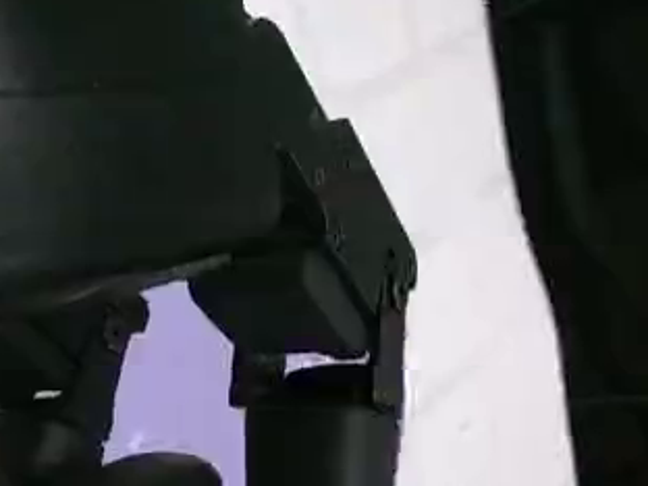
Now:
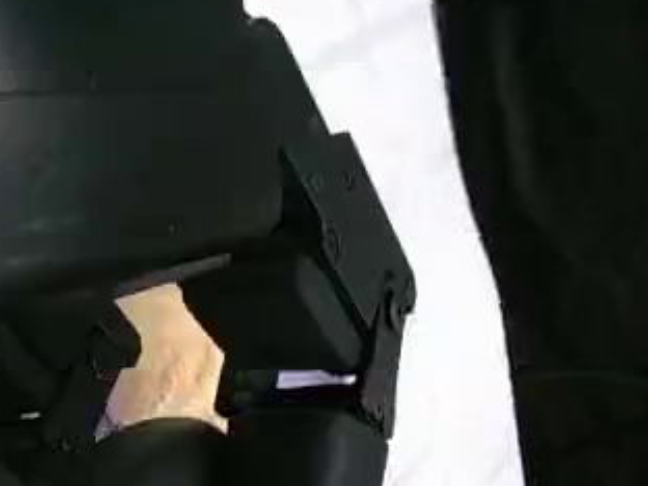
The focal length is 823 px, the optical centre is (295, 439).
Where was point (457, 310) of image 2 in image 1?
[512, 339]
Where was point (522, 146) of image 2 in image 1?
[573, 166]
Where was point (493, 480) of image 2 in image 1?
out of view
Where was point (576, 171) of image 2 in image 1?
[629, 191]
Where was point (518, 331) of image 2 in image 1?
[568, 354]
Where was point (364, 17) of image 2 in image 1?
[418, 43]
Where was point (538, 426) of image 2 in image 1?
[590, 452]
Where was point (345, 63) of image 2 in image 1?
[399, 90]
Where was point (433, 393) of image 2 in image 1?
[487, 426]
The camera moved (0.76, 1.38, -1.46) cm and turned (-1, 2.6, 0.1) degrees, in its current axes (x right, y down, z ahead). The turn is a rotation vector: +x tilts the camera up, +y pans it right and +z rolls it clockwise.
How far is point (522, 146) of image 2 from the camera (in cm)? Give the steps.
In image 1: (573, 166)
Lens distortion: small
With the camera's turn undone = (573, 166) rotated by (1, -2.6, -0.1) degrees = (533, 154)
Disparity in x = 533 − 522 = 11 px
Pixels from centre = 533 − 295 = 238 px
Depth = (focal length × move right − pixels from centre × move ahead) / disparity = (823 × 0.76 − 238 × (-1.46)) / 11 = (625.48 − (-347.48)) / 11 = 972.96 / 11 = 88.5 cm
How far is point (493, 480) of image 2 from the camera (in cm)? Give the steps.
In image 1: out of view, so can't triangulate
Estimated depth ≈ 66.3 cm
